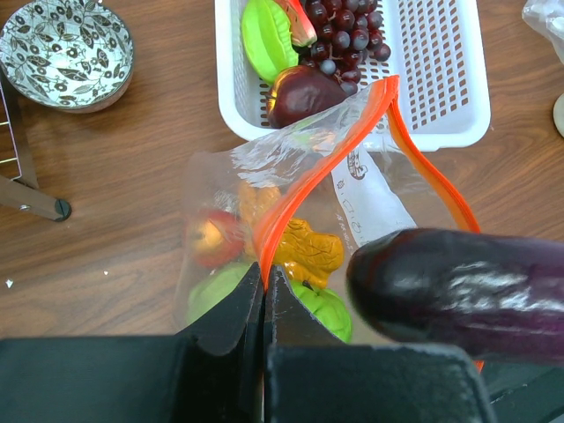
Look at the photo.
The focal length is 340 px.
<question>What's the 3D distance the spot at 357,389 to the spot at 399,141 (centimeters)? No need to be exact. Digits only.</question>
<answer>14</answer>
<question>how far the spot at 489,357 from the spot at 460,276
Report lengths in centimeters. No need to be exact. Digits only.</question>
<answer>3</answer>
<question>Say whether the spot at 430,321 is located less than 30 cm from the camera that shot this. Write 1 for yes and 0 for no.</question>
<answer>1</answer>
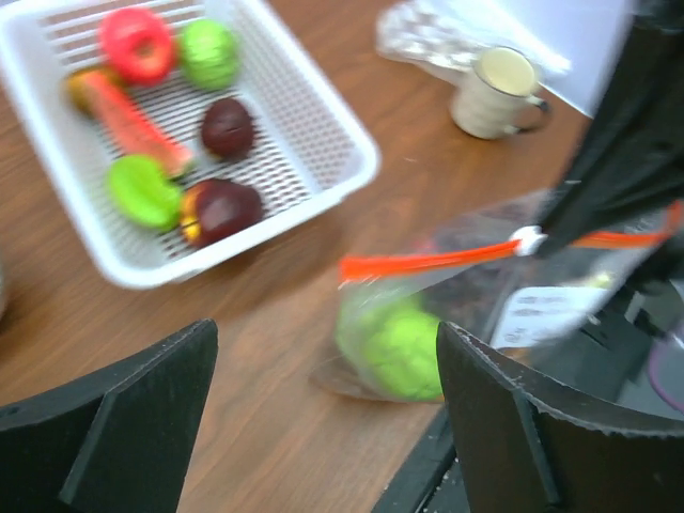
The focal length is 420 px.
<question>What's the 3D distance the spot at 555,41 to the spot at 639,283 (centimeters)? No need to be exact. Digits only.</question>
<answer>42</answer>
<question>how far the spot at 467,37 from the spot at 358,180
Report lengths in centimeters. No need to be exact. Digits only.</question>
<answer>42</answer>
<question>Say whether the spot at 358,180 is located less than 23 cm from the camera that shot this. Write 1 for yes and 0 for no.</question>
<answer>0</answer>
